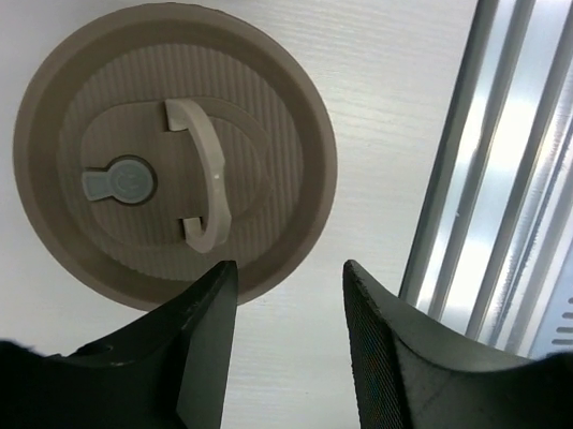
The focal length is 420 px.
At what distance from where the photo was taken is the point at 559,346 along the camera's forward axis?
0.283m

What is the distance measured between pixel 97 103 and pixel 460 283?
8.74 inches

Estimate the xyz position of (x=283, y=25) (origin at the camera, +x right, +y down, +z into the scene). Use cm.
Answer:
(-0.1, -8.9, 19.7)

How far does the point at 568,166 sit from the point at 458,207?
0.067 m

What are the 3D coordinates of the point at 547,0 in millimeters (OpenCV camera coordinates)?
(130, -107, 208)

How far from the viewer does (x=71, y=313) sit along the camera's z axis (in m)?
0.232

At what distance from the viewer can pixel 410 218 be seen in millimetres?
239

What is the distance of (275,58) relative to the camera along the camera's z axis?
5.67 inches

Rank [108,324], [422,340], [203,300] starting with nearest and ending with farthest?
1. [422,340]
2. [203,300]
3. [108,324]

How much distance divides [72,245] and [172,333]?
9.3 centimetres

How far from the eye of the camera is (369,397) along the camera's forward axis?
0.326 ft

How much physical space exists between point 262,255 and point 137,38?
0.091m

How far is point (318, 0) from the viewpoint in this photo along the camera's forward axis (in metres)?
0.195

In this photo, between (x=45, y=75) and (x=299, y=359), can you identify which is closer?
(x=45, y=75)

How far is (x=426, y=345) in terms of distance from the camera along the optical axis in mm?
75

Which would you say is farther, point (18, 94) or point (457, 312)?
point (457, 312)

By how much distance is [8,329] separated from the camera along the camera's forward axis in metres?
0.230

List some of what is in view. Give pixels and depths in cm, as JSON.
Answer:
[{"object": "round beige lunch box tin", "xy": [174, 152], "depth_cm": 14.9}, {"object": "aluminium rail", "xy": [537, 174], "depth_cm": 23.9}]
